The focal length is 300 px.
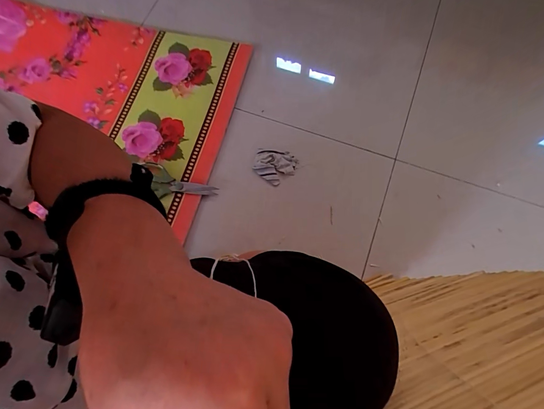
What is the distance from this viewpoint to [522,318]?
1.079 ft

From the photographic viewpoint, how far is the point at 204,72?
85.2 centimetres

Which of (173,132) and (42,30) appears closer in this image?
(173,132)

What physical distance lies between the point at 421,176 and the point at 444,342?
494 mm

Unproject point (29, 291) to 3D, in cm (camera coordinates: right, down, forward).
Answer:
(-18.4, 6.6, 22.7)

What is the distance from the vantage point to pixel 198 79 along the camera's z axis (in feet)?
2.756

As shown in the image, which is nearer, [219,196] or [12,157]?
[12,157]

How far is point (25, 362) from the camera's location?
8.67 inches

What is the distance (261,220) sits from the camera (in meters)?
0.737

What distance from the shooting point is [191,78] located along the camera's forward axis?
0.848m

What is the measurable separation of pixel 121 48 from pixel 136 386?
3.341ft

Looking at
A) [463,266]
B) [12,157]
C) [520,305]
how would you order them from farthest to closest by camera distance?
[463,266] → [520,305] → [12,157]

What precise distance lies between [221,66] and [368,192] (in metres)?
0.535

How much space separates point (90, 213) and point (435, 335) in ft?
1.195

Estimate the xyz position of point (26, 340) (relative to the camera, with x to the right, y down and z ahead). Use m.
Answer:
(-0.183, 0.101, 0.223)

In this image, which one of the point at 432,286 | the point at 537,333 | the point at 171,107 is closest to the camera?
the point at 537,333

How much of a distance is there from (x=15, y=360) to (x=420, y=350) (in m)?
0.358

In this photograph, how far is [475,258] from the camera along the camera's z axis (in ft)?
2.174

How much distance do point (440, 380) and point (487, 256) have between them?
0.529m

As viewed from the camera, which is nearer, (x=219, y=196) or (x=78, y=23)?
(x=219, y=196)

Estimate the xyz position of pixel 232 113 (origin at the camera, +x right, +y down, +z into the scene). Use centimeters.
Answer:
(-10.9, -25.5, 83.7)

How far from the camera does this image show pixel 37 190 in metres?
0.235

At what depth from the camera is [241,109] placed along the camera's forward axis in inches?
32.40
